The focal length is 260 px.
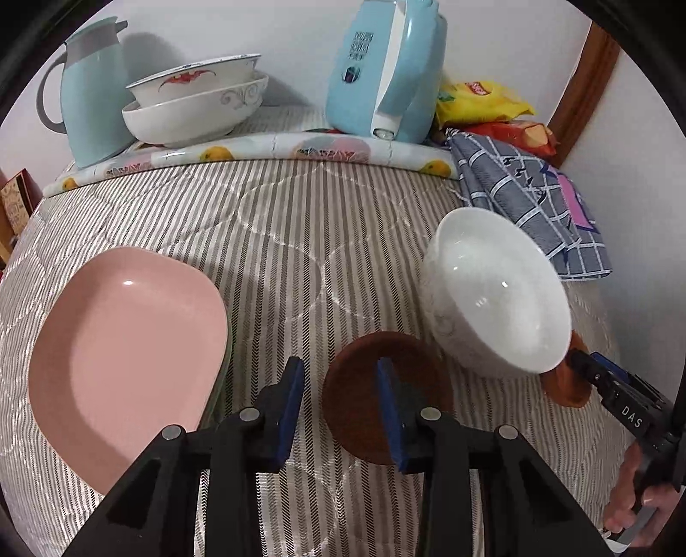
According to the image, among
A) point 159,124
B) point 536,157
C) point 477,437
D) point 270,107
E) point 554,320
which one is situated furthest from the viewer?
point 270,107

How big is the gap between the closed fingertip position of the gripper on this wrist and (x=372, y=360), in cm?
2.1

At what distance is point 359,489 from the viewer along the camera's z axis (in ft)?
0.405

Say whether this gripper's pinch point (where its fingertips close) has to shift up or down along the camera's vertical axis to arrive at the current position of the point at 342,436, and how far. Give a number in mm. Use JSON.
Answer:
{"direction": "down", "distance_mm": 32}

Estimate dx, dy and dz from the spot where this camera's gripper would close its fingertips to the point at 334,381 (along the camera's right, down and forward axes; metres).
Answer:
(-0.002, 0.007, -0.003)

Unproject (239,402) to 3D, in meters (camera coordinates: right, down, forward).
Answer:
(-0.058, 0.062, 0.139)

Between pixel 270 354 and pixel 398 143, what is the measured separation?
24.9 centimetres

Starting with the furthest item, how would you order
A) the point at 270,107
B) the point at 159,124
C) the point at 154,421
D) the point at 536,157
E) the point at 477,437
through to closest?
the point at 270,107 → the point at 536,157 → the point at 159,124 → the point at 154,421 → the point at 477,437

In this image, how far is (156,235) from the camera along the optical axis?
0.186 metres

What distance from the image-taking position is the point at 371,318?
17.8 cm

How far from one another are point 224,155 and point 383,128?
178 mm

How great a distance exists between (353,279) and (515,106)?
381 mm

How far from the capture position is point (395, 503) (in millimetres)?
120

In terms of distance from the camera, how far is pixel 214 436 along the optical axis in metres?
0.064

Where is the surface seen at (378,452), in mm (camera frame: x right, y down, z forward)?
(20, 76, 113)

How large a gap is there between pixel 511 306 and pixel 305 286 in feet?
0.525

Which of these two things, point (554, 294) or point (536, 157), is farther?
point (536, 157)

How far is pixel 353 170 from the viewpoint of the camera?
0.259 metres

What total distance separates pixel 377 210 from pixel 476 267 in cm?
10.4

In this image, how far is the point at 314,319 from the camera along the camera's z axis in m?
0.172

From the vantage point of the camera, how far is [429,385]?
13.6 centimetres

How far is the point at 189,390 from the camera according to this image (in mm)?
126

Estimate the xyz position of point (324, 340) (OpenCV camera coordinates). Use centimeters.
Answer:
(-0.9, 2.7, 16.6)

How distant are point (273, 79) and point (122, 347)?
0.421 m

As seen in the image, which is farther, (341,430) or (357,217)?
(357,217)

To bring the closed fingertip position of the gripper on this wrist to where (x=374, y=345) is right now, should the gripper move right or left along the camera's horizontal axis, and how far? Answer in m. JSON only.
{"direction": "right", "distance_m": 0.020}

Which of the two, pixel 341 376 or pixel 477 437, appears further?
pixel 341 376
